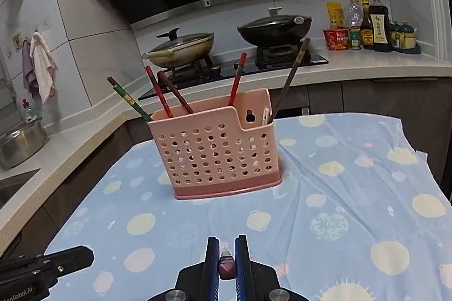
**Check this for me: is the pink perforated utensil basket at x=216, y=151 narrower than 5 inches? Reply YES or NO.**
NO.

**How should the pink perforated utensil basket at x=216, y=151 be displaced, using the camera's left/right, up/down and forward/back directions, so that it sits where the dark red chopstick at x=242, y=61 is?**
Right by 1.5 inches, up by 5.4 inches, back by 0.7 inches.

